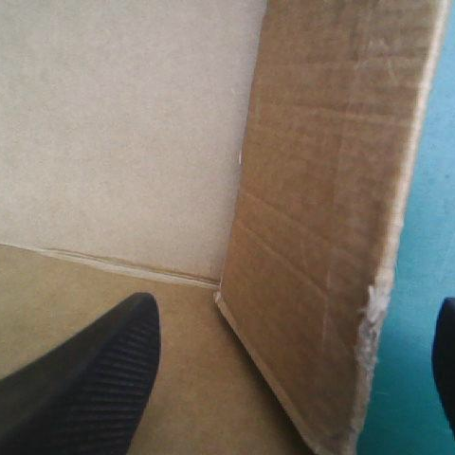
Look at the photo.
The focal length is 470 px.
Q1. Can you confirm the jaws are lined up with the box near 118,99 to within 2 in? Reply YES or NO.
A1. NO

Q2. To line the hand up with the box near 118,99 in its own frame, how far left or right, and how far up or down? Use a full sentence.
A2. The sideways and vertical offset from the gripper's axis to the box near 118,99 is 3.1 in left and 1.7 in up.

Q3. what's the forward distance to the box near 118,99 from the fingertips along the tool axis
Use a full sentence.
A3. The gripper's remaining advance to be level with the box near 118,99 is 4.4 in.

